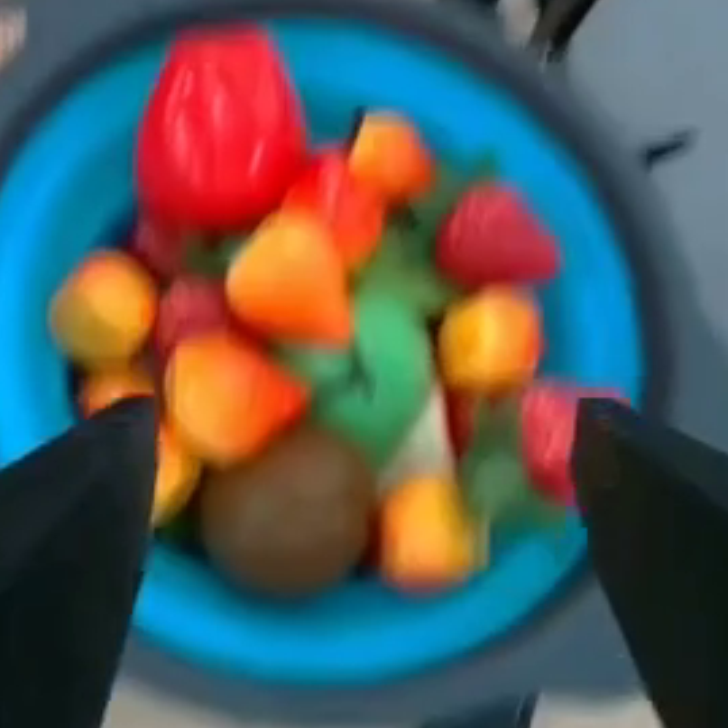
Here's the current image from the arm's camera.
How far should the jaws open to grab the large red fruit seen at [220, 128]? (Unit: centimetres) 4.7 centimeters
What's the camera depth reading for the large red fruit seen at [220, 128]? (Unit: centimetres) 24.5 centimeters
